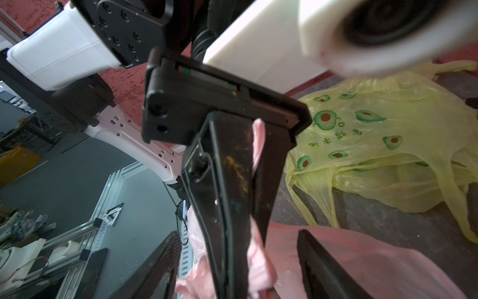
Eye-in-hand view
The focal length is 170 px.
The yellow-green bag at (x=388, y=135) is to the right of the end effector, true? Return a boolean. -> true
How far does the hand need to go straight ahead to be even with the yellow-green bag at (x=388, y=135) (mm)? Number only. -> 280
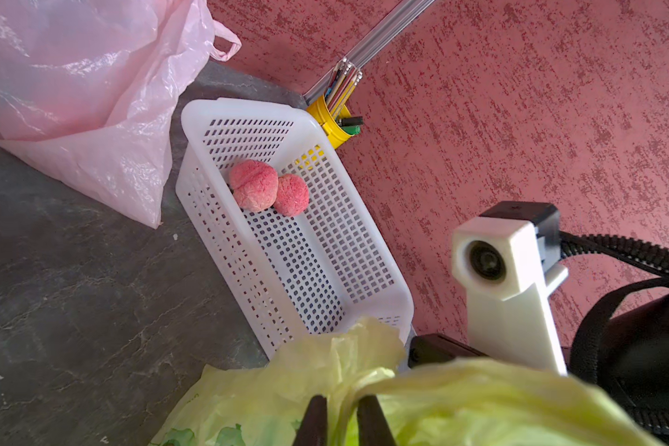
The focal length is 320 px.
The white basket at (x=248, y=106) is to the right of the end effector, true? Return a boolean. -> false
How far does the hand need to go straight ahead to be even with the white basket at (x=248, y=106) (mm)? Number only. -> 336
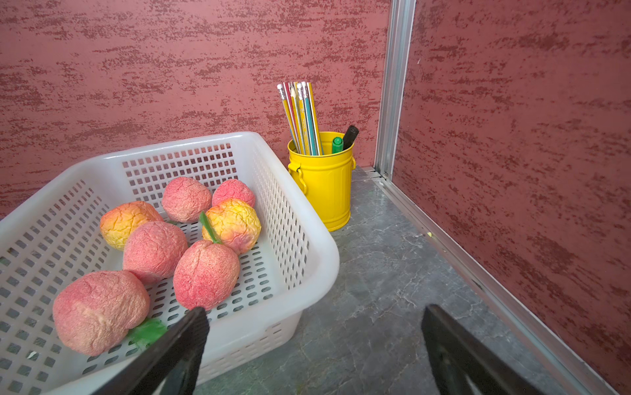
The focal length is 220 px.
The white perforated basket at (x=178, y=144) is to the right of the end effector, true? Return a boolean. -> false
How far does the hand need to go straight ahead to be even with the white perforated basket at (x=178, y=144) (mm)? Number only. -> 285
